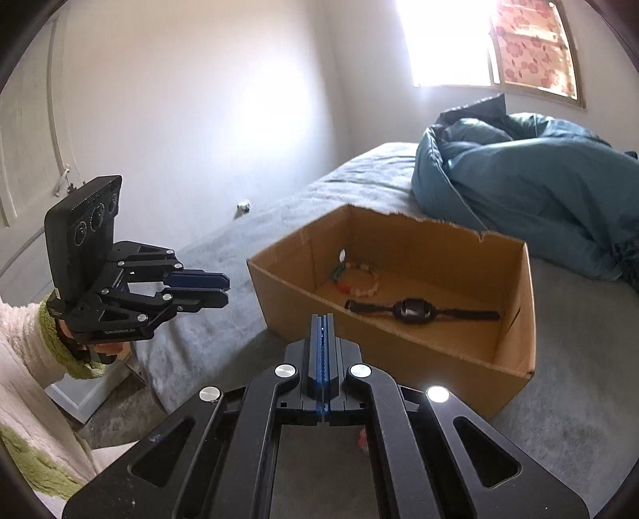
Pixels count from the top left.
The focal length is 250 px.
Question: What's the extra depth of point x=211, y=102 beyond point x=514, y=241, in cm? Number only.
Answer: 87.9

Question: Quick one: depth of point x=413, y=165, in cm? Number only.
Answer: 89.4

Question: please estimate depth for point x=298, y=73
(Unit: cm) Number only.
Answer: 150.7

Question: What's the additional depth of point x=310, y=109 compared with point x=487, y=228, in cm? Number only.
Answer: 124.5

